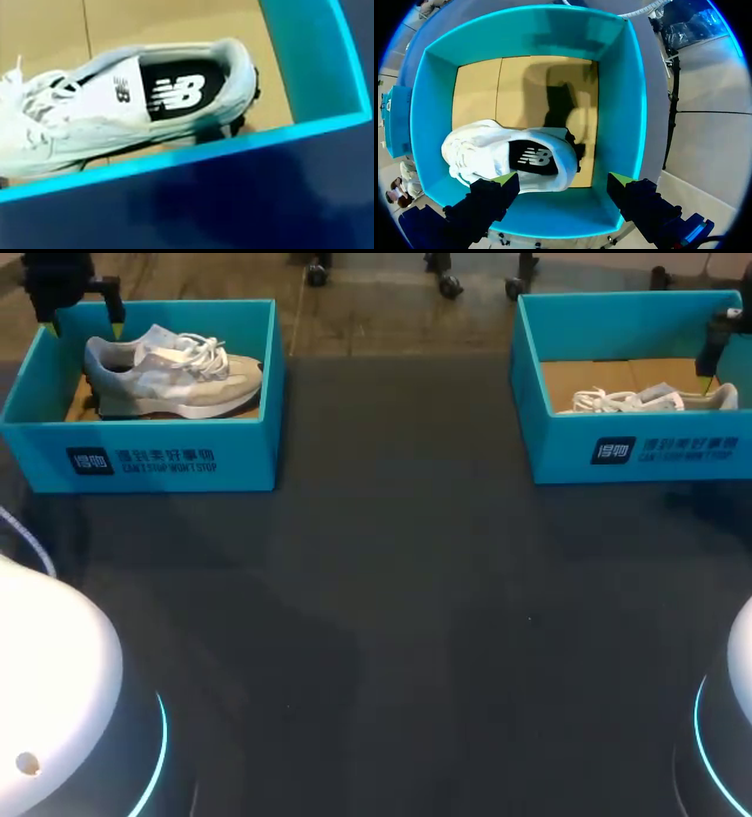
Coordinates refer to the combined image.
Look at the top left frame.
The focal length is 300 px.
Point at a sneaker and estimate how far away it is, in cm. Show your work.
Position in the image: (110, 105)
Endpoints: (106, 53), (119, 152)
Size in pixels = √((119 − 106)² + (152 − 53)²) = 100 px
Actual size ≈ 8.0 cm
Distance = focal length × actual size ÷ size in pixels = 300 × 8.0 ÷ 100 = 24.0 cm
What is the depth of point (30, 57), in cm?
31.6
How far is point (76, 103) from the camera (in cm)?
22.6
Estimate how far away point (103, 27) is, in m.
0.318
